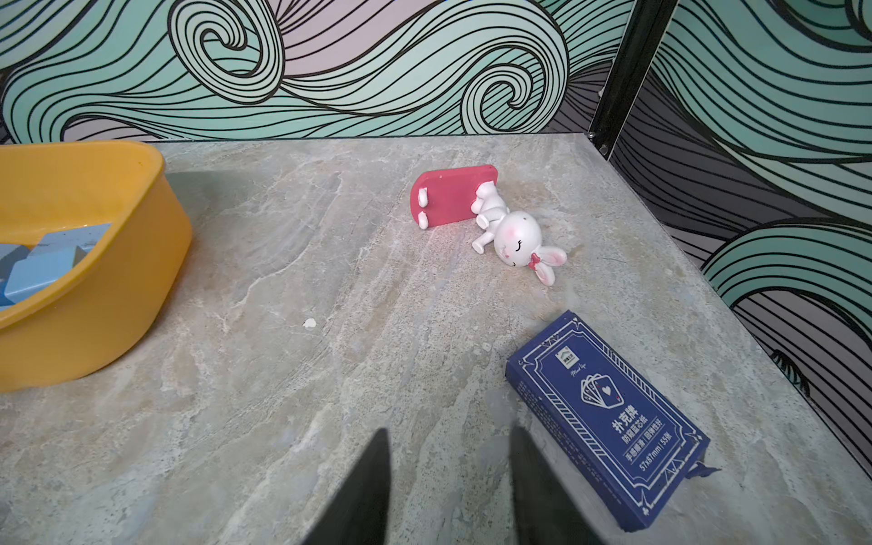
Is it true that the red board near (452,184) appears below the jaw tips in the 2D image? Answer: No.
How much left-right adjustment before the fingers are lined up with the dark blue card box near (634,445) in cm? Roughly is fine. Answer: That's 10 centimetres right.
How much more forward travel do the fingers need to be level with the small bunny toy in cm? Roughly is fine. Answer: Approximately 17 centimetres.
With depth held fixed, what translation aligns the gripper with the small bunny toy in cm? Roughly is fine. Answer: Move 5 centimetres right and 0 centimetres up to align with the small bunny toy.
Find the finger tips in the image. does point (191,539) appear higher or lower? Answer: Point (191,539) is lower in the image.
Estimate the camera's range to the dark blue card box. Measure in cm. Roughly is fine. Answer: 16 centimetres or so.
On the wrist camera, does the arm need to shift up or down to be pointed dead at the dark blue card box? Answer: Shift down, then it points at the dark blue card box.
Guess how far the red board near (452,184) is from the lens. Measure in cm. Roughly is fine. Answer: It's about 26 centimetres away.
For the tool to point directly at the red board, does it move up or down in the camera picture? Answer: In the picture, up.
